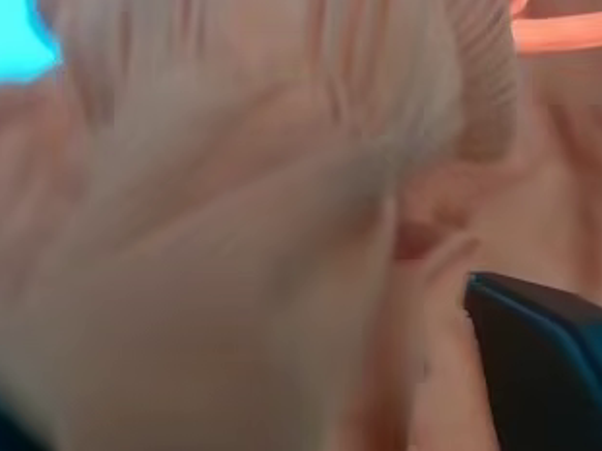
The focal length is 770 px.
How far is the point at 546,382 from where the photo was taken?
7.9 centimetres

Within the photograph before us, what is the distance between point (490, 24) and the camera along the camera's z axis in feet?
0.32

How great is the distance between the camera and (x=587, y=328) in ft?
0.26

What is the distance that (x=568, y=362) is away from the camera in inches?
2.97

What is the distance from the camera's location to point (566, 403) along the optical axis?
7.6 cm

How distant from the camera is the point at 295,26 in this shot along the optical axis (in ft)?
0.26
